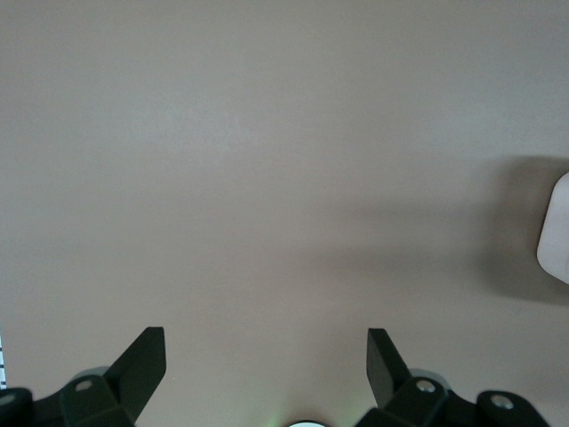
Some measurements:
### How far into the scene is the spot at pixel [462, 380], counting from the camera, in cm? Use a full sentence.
From the lens, the spot at pixel [462, 380] is about 67.6 cm away.

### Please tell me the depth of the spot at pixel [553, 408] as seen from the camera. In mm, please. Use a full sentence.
The spot at pixel [553, 408] appears at a camera distance of 676 mm.

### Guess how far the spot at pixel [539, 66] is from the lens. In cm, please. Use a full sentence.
The distance from the camera to the spot at pixel [539, 66] is 57.9 cm.

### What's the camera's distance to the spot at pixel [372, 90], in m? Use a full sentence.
From where the picture was taken, the spot at pixel [372, 90] is about 0.597 m away.

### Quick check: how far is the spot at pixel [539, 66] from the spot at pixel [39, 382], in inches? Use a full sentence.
The distance of the spot at pixel [539, 66] from the spot at pixel [39, 382] is about 44.5 in.

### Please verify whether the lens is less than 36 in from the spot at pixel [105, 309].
Yes

